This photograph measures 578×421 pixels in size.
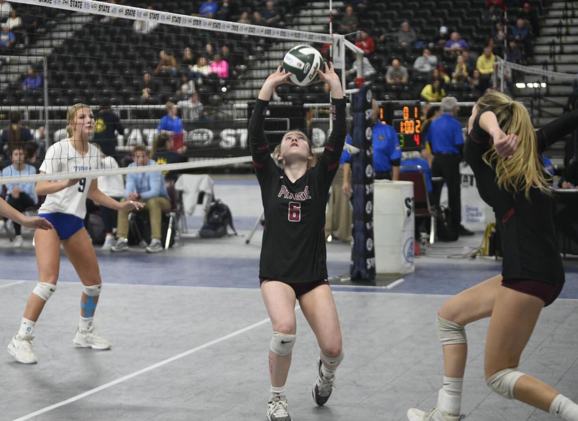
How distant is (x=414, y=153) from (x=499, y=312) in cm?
872

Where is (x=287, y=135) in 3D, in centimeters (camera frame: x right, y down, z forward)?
(-1, -46, 498)

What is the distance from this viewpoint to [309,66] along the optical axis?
5.83 meters

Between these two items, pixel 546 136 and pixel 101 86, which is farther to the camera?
pixel 101 86

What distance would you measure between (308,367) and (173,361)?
1.02 meters

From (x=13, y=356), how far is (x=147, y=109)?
5904mm

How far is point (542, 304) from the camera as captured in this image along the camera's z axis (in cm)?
389

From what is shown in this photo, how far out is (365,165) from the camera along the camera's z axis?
8.94m

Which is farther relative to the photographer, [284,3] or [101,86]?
[284,3]

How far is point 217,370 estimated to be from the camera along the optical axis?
19.1 feet

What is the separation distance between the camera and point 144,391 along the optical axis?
5.34 metres

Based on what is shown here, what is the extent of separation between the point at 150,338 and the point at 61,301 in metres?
1.98

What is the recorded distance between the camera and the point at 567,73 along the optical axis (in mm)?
20344

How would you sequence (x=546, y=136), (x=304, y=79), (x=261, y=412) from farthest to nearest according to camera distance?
(x=304, y=79) > (x=261, y=412) > (x=546, y=136)

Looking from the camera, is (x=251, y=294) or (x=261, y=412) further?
(x=251, y=294)

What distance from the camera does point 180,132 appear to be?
12398 mm

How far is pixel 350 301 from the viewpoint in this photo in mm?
8172

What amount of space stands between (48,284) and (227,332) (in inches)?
62.9

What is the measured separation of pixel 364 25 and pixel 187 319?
17.5 m

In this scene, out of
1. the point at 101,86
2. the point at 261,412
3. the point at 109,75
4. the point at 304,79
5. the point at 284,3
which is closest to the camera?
the point at 261,412

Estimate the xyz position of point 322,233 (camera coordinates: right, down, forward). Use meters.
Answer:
(0.21, 0.14, 4.97)

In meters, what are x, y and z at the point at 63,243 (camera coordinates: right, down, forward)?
(-1.72, 0.25, 6.24)

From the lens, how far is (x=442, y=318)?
426 cm
